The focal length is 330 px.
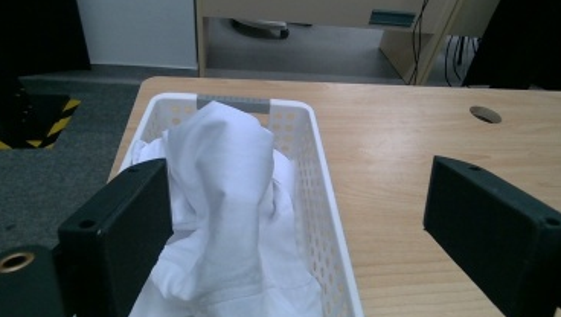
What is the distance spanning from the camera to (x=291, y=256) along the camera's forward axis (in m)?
0.298

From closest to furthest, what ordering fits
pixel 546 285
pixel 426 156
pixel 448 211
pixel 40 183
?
pixel 546 285, pixel 448 211, pixel 426 156, pixel 40 183

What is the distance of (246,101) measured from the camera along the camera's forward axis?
0.358m

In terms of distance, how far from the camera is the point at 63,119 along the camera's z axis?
1.346m

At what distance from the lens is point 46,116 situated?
4.335 ft

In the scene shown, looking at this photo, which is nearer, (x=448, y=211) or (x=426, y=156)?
(x=448, y=211)

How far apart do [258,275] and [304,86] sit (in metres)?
0.396

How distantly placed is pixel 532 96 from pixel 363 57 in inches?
63.56

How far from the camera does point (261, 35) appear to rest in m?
2.191

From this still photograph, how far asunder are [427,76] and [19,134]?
6.397ft

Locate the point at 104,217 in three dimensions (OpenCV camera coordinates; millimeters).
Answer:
(-35, 12, 64)

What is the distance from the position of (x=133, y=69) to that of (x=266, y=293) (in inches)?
64.88

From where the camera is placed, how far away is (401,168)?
424mm

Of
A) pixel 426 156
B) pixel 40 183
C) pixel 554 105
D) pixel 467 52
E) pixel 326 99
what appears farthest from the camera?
pixel 467 52

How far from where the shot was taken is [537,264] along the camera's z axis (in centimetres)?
6.7

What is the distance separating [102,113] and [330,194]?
1.419m

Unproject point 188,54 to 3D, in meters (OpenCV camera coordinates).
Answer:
(-0.447, -0.505, 1.572)

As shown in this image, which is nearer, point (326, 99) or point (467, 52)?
point (326, 99)

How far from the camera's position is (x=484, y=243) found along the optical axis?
0.257 feet

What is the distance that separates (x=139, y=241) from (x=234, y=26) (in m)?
2.379

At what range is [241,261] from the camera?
199mm

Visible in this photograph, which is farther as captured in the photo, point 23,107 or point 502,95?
point 23,107

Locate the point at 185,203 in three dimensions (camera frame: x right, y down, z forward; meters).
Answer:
(-0.081, 0.038, 0.278)
